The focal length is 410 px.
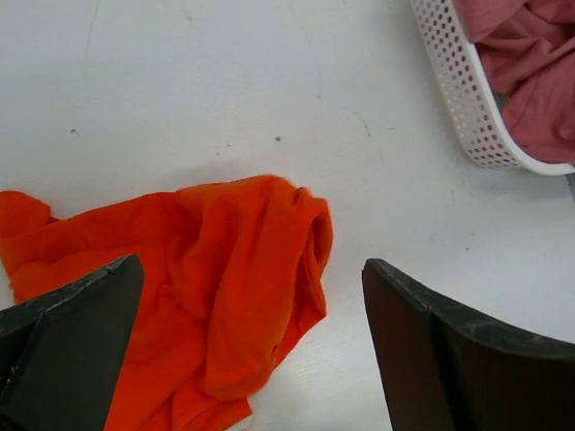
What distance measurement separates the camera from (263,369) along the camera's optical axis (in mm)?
355

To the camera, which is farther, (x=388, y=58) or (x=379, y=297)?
(x=388, y=58)

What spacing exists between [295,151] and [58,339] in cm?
38.2

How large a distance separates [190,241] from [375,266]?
264 millimetres

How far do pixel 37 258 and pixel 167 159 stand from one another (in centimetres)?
15.1

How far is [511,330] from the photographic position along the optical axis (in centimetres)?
8.2

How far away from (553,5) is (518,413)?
0.597 metres

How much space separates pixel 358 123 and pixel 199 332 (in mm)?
294

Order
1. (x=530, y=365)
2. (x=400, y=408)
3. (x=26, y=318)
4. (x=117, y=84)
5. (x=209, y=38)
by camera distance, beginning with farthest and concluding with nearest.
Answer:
(x=209, y=38), (x=117, y=84), (x=400, y=408), (x=26, y=318), (x=530, y=365)

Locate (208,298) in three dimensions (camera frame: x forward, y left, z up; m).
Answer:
(0.356, 0.070, -0.073)

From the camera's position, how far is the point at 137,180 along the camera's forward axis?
1.300 ft

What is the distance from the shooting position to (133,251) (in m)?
0.364

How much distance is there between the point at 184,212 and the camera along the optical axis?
0.374m

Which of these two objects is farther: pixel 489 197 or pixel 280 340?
pixel 489 197

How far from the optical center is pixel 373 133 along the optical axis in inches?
19.18

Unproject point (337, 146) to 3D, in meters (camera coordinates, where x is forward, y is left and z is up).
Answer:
(0.471, -0.057, 0.079)

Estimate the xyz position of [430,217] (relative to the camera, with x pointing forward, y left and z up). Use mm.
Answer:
(496, -171, -3)

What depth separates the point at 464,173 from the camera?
520mm

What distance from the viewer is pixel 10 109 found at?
0.369 m

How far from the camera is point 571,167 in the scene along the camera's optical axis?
0.456 m

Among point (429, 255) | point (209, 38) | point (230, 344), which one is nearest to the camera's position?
point (230, 344)

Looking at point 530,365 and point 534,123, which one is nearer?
point 530,365
